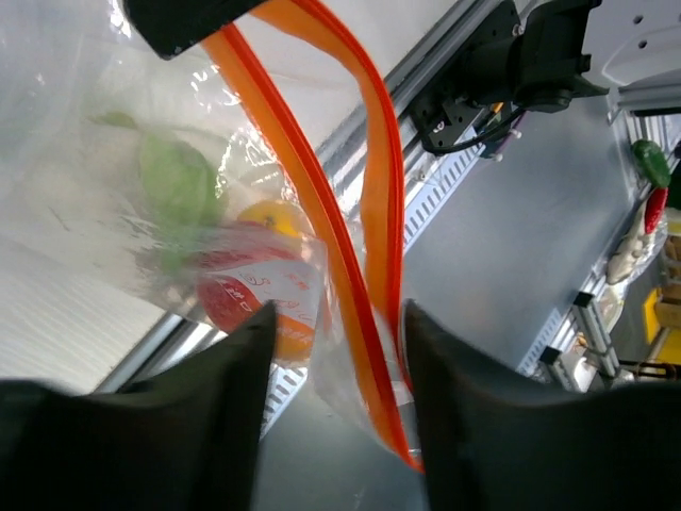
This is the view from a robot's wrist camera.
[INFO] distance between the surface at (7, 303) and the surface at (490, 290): 51.6 cm
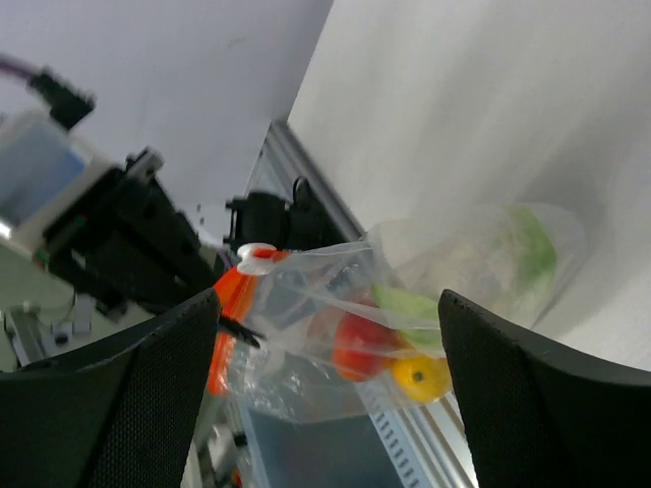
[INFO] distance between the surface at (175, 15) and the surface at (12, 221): 53.3 cm
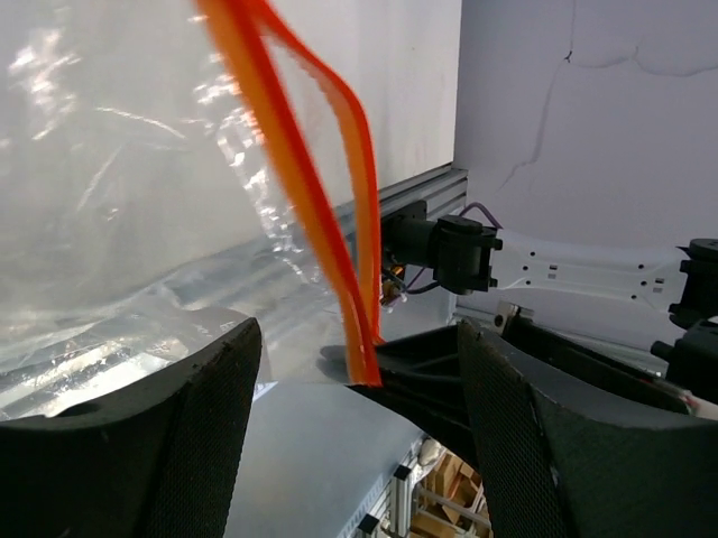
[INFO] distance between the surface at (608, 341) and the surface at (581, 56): 49.0 cm
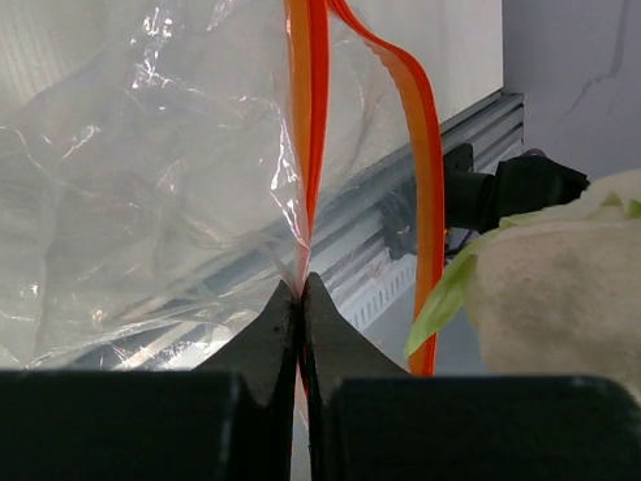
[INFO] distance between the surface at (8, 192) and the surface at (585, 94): 73.2 cm
